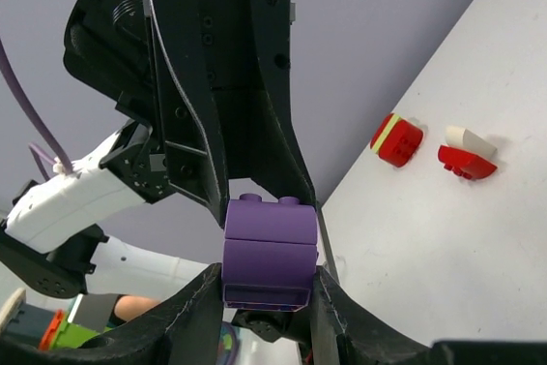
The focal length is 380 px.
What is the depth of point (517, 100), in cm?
40.2
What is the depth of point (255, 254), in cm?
12.8
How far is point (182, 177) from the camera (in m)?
0.19
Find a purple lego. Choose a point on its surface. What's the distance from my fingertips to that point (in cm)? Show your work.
Where the fingertips would meet: at (267, 271), depth ≈ 14.9 cm
Purple lego: at (270, 243), depth ≈ 12.9 cm
Ahead = object depth − fingertip depth = 12.9 − 14.9 = -2.0 cm
Right of the fingertips ≈ 0.2 cm
Down from the fingertips ≈ -1.2 cm
Distance = √(ahead² + right² + down²) = √((-2.0)² + 0.2² + (-1.2)²) = 2.3 cm
